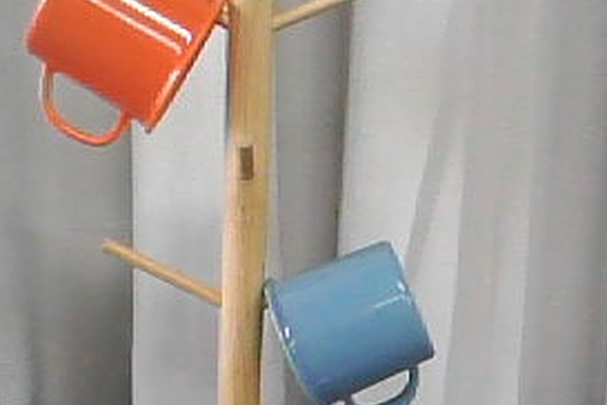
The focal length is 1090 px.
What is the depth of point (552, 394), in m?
0.74
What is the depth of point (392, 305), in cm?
54.1
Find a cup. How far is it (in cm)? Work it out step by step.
Pixel: (345, 319)
Edges: (289, 364), (419, 312)
Size in the image = sqrt((419 - 289)**2 + (364 - 312)**2) = 140 px
Real size ~ 6.9 cm
Distance from the camera = focal length * real size / size in the image = 1090 * 6.9 / 140 = 53.7 cm
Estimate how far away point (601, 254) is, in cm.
71.7
